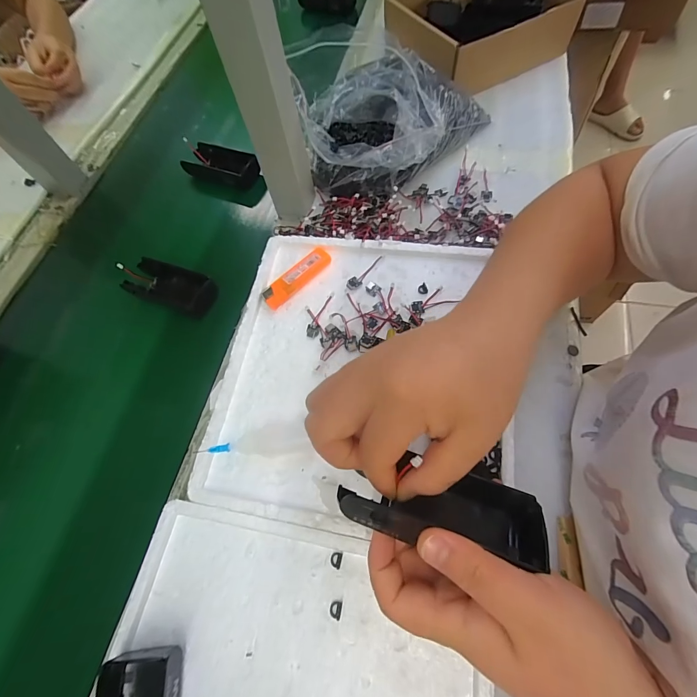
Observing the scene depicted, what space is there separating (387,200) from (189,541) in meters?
0.388

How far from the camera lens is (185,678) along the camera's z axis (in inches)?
9.59

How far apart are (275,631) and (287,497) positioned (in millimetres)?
88

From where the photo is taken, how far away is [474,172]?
429 millimetres

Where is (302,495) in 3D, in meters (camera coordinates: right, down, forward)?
(-0.037, 0.118, 0.284)

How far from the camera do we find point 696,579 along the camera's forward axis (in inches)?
6.29

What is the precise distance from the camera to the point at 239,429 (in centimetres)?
30.7

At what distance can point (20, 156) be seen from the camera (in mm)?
444

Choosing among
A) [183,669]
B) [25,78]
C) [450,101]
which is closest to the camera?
[183,669]

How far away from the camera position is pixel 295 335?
346 mm

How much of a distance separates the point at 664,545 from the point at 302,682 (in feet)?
0.765

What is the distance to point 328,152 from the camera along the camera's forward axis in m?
0.397

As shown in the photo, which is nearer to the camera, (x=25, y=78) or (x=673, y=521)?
(x=673, y=521)

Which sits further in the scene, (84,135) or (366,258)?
(84,135)

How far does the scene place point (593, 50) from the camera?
1034mm

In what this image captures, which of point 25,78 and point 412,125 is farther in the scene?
point 25,78

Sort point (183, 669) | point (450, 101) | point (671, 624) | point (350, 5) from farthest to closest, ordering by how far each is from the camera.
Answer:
point (350, 5) > point (450, 101) > point (183, 669) > point (671, 624)

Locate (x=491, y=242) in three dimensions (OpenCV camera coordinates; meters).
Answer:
(0.150, -0.111, 0.371)

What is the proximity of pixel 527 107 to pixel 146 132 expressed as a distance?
51.8 centimetres

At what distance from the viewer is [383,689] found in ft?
0.748

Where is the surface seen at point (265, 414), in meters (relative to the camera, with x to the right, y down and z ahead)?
(-0.074, 0.058, 0.315)

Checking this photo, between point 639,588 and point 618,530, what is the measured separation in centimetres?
2.8

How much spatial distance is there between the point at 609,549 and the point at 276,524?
8.85 inches
